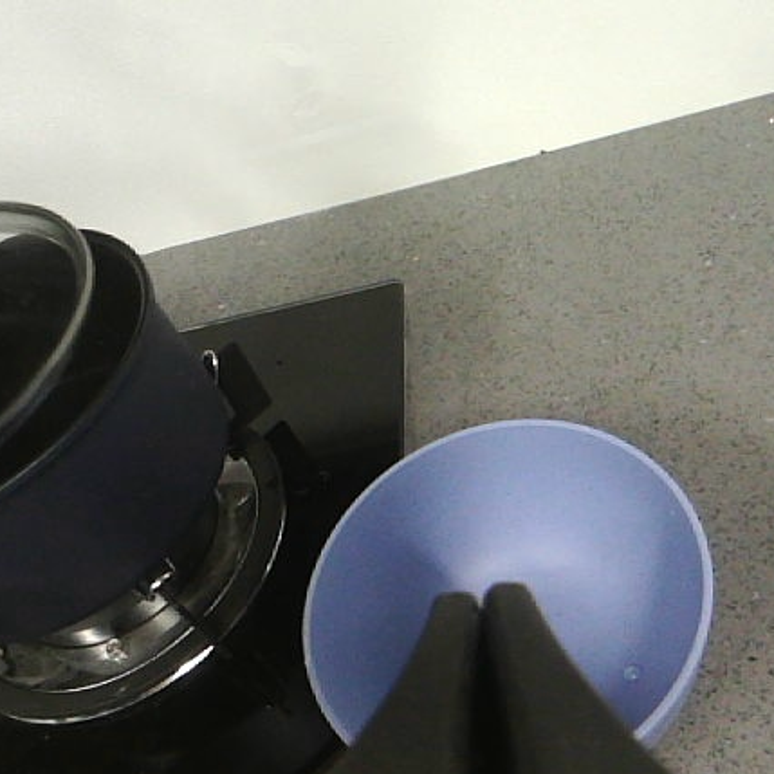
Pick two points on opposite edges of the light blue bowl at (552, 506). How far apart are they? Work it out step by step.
Physical size ≈ 14.8 cm
Opposite edges: (313, 579), (712, 584)
Size in the image = √((712 - 313)² + (584 - 579)²) = 399 px
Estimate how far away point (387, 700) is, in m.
0.09
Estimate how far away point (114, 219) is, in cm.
61.8
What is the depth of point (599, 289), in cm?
51.1
